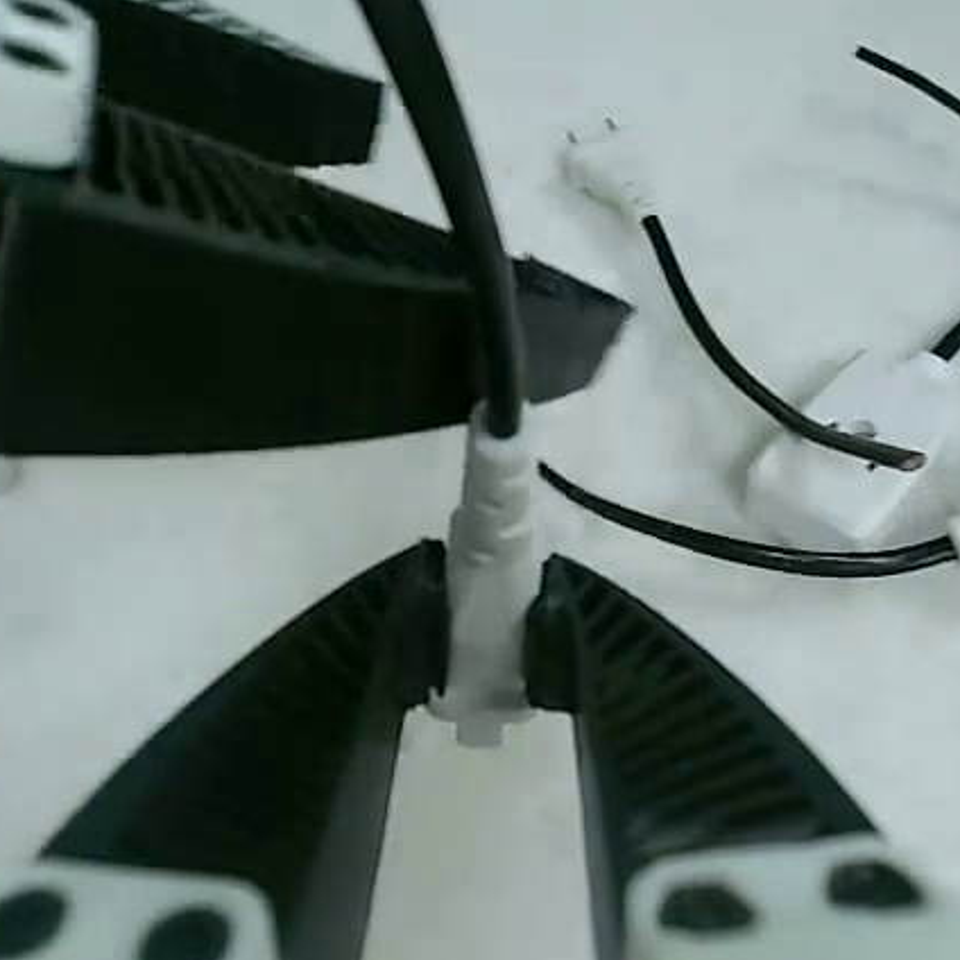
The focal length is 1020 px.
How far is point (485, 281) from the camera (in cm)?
9.8
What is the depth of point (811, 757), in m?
0.092
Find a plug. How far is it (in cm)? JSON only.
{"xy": [820, 499], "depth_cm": 22.7}
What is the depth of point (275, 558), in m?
0.264
